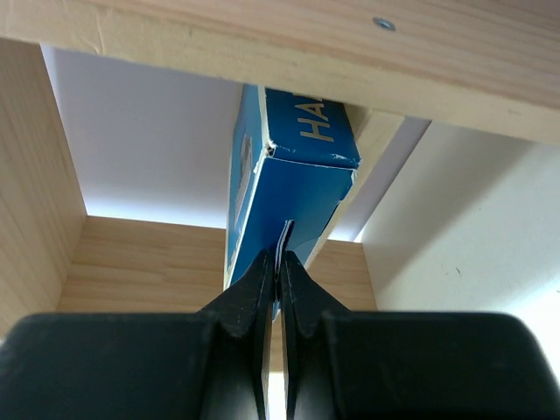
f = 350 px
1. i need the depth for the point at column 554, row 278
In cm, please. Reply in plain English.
25.9 cm, roughly.
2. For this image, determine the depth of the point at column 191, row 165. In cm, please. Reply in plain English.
Roughly 44.7 cm.
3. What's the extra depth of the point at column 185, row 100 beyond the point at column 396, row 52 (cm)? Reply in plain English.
Just about 26.4 cm.
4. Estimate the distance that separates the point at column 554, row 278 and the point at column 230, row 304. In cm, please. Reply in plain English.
Best guess: 28.3 cm.
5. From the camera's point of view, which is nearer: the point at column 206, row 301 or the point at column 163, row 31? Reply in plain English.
That would be the point at column 163, row 31.
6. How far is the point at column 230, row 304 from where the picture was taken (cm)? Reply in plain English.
Depth: 8.5 cm.
